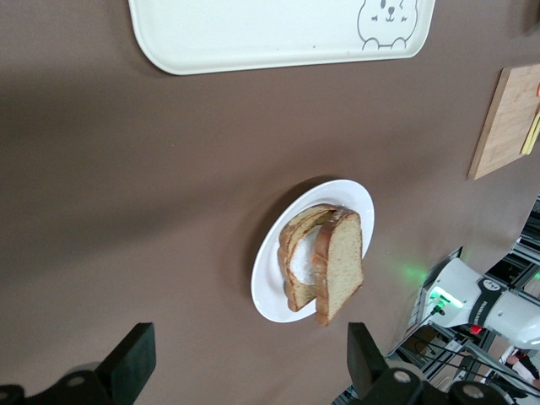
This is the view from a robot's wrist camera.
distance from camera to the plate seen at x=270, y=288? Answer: 44.4 centimeters
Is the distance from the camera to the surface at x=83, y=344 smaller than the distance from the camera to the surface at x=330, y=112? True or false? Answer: true
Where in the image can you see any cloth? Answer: I can't see the cloth here.
